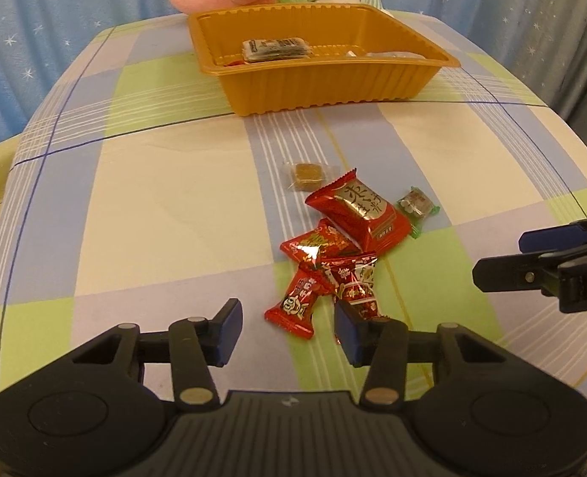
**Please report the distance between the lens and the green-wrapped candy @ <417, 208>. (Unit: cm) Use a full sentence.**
The range from the camera to the green-wrapped candy @ <417, 208> is 22.5 cm.

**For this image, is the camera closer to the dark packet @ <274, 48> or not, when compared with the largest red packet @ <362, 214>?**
no

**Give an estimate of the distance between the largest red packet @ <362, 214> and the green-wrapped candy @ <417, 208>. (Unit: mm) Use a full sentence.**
The largest red packet @ <362, 214> and the green-wrapped candy @ <417, 208> are 55 mm apart.

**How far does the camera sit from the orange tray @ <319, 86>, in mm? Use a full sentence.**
The camera is separated from the orange tray @ <319, 86> by 277 mm.

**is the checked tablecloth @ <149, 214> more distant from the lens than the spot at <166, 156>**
no

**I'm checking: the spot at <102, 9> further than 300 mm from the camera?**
yes

